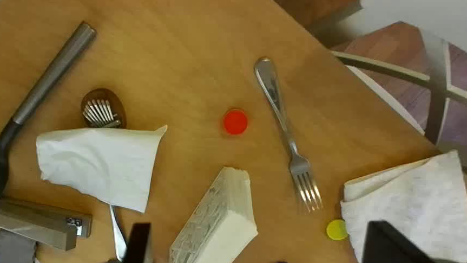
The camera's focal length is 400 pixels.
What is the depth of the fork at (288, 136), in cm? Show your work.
Real size ≈ 22.0 cm
Edges: (261, 58), (314, 210)
Size in pixels = √((314 - 261)² + (210 - 58)²) = 161 px
Distance = focal length × real size / size in pixels = 400 × 22.0 / 161 = 54.7 cm
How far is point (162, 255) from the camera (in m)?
0.61
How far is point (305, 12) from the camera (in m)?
1.14
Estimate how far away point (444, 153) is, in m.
0.52
